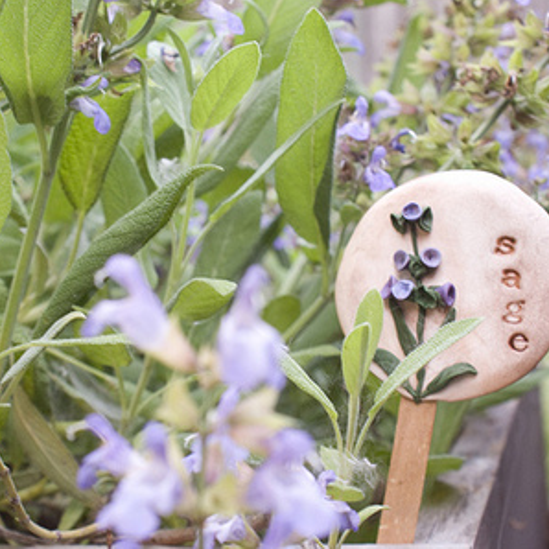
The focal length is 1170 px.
width (the green sage leaf at pixel column 319, row 140) = 1.8 cm
more remote of the purple flower at pixel column 249, row 339 and the light wood stick = the light wood stick
required jaw opening for the light wood stick = 1.0 cm
real length of the purple flower at pixel column 249, row 339 = 2.2 cm
the round clay tag depth estimate = 33.7 cm
true length of the green sage leaf at pixel column 319, row 140 = 7.4 cm
